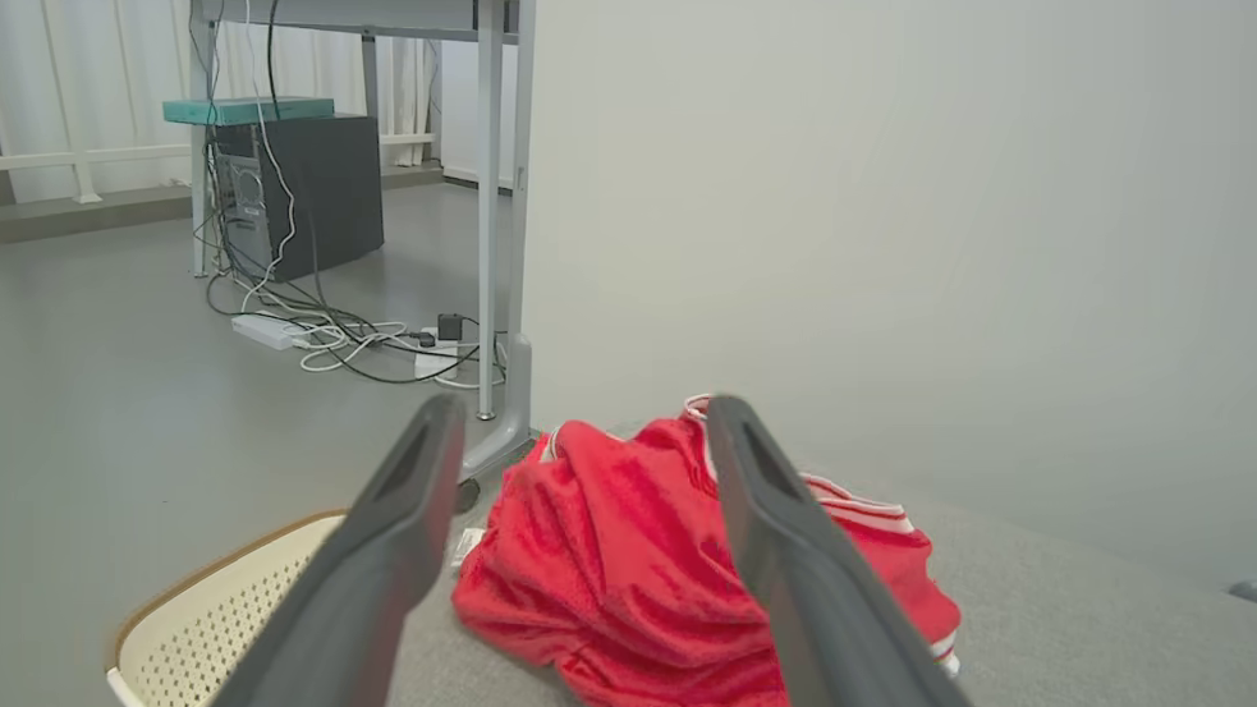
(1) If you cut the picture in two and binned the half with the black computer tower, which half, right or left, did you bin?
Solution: left
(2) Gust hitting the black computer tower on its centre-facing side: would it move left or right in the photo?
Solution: left
